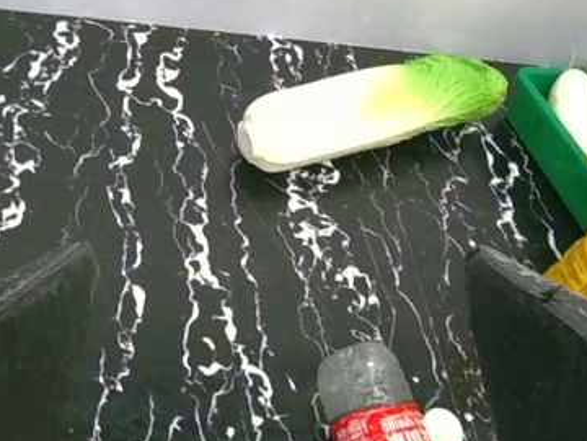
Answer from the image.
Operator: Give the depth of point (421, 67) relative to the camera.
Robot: 63.5 centimetres
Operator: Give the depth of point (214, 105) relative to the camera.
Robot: 63.7 centimetres
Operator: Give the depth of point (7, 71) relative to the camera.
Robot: 59.5 centimetres
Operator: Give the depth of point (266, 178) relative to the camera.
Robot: 59.9 centimetres
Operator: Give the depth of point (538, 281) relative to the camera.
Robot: 12.3 centimetres
